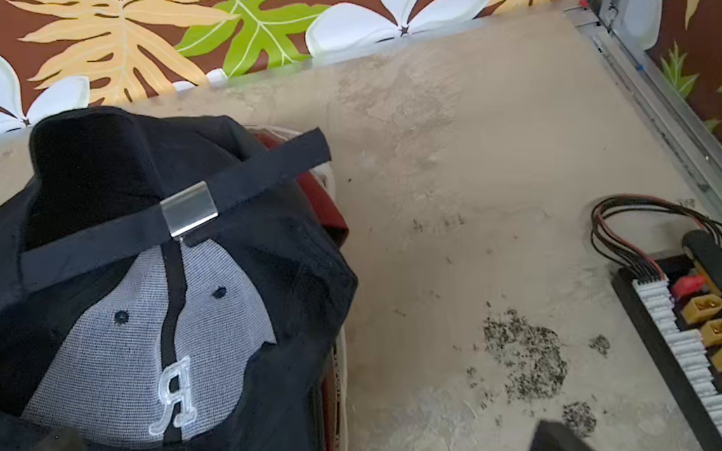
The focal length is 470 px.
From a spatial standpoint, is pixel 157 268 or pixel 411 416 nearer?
pixel 157 268

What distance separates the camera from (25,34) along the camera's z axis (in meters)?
0.481

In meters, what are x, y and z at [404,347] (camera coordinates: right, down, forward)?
(0.028, 0.079, 0.348)

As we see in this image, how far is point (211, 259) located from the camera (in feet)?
0.968

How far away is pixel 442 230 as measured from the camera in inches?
15.55

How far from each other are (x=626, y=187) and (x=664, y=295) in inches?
3.79

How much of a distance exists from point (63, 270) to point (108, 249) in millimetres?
19

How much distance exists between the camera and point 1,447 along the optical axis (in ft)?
0.659

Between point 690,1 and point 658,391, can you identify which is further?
point 690,1

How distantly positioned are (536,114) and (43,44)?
53.8 cm

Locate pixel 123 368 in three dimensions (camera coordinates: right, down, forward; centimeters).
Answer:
(-14.2, 7.9, 27.1)

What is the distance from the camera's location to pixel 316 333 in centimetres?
19.6

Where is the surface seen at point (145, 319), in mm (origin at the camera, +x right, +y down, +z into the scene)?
(-136, 54, 285)

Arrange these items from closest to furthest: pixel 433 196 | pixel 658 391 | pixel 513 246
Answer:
pixel 658 391, pixel 513 246, pixel 433 196

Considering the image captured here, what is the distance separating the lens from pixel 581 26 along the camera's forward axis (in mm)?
515

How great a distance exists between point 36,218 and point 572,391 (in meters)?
0.316

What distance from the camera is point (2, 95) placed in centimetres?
53.7

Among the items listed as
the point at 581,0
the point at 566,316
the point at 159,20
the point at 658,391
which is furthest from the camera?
the point at 581,0

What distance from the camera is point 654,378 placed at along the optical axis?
32.2cm

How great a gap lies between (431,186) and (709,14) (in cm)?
28.4

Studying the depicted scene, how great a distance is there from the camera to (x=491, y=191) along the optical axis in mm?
410

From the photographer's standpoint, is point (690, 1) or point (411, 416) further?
point (690, 1)

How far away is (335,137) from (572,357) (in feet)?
0.865
